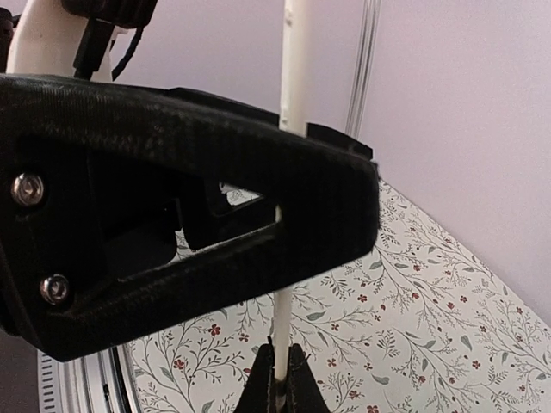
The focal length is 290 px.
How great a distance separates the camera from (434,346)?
1.268 ft

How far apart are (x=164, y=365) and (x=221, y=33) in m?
0.623

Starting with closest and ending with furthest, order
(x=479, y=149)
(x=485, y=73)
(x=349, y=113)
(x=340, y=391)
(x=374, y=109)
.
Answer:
(x=340, y=391) < (x=485, y=73) < (x=479, y=149) < (x=374, y=109) < (x=349, y=113)

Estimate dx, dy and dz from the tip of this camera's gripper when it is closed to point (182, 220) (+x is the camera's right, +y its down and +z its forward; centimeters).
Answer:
(-4.0, -4.6, 2.1)

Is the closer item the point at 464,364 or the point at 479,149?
the point at 464,364

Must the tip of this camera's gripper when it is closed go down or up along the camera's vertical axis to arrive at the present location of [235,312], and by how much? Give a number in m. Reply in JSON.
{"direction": "down", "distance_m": 0.117}

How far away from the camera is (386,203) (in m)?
0.713

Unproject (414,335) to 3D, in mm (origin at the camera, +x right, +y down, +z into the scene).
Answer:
(222, 212, 406)

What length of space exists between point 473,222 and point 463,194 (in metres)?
0.068

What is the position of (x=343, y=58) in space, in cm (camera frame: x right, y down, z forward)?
(18.0, -39.6, 71.9)

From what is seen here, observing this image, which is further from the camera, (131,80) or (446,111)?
(446,111)

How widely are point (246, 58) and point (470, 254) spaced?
680 millimetres

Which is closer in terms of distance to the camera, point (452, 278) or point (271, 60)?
point (452, 278)

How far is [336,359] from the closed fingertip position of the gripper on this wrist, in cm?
34.1

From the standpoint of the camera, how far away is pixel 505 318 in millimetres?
417

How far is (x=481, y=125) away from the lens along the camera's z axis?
1.656 ft

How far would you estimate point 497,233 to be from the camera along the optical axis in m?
0.517

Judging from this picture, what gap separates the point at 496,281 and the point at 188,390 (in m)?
0.622

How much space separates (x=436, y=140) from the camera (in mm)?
622

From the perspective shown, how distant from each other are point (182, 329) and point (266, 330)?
0.418 ft

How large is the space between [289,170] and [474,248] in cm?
71.1

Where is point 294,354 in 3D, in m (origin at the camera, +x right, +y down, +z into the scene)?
(0.005, 0.046, 0.082)

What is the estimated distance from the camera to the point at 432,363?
1.188 feet

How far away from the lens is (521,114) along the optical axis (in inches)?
16.33

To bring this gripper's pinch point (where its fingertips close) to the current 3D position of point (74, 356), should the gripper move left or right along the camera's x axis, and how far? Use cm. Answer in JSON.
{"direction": "left", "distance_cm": 4.8}

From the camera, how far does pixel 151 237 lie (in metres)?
0.095

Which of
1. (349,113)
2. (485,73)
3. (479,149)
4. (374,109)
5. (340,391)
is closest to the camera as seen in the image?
(340,391)
